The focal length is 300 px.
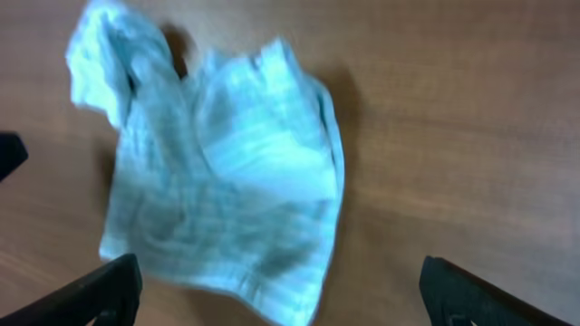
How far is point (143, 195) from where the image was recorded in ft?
0.747

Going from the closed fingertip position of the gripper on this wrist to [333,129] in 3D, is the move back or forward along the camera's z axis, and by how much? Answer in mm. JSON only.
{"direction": "forward", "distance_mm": 75}

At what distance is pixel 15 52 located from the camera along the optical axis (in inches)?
10.88

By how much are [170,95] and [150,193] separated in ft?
0.252

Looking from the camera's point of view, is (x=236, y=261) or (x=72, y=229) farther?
(x=72, y=229)

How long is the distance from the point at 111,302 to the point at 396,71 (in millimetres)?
167

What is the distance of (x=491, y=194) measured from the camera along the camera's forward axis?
0.155 metres

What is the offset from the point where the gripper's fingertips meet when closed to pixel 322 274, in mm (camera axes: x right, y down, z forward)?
(22, 35, 87)

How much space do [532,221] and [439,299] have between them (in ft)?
0.345

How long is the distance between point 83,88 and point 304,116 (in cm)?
18.9

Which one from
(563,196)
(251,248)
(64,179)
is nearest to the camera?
(563,196)

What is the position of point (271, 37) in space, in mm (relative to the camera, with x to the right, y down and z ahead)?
(-10, -81, 190)

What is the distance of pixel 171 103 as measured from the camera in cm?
20.7

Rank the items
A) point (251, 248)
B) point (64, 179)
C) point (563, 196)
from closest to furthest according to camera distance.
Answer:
1. point (563, 196)
2. point (251, 248)
3. point (64, 179)

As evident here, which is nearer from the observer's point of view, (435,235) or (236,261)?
(435,235)

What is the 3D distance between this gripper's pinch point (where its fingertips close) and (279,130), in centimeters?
9.4

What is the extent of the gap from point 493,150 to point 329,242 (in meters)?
0.104

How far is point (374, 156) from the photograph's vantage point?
174 millimetres

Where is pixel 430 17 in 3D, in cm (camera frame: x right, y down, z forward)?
(7.8, -7.9, 15.9)

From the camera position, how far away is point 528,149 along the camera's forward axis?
148 millimetres

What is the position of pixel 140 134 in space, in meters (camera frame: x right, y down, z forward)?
(-0.109, -0.020, 0.217)

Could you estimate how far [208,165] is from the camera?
20.1 cm

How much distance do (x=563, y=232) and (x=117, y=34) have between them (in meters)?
0.291

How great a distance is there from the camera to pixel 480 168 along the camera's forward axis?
0.156 m

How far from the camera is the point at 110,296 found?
7.8 cm

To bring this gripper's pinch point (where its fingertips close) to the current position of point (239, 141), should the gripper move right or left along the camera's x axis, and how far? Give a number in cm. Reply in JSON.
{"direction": "left", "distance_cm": 3.0}

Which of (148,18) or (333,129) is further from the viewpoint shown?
(148,18)
